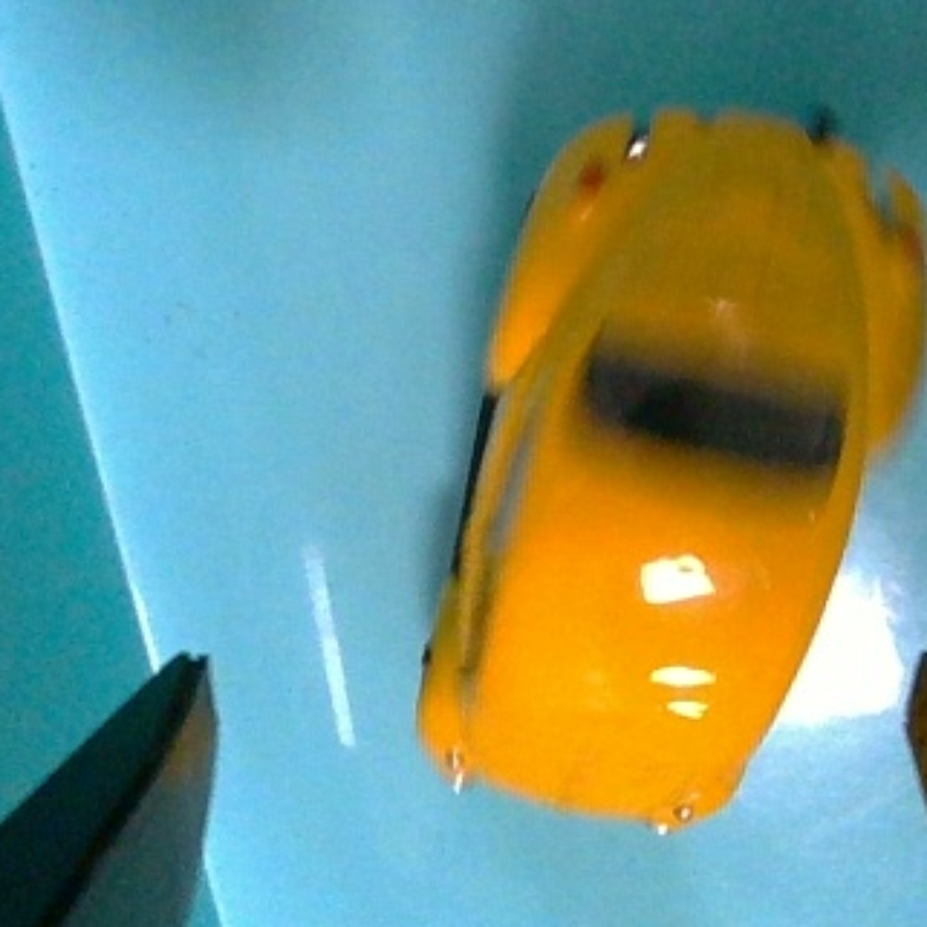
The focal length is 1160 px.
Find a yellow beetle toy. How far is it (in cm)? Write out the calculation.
Location: (677, 469)
Edges: (480, 426), (856, 506)
Apparent size = √((856 − 480)² + (506 − 426)²) = 384 px
Real size ≈ 4.0 cm
Depth = focal length × real size / apparent size = 1160 × 4.0 / 384 = 12.1 cm
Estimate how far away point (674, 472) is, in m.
0.110
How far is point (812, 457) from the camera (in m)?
0.110
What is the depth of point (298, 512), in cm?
17.5
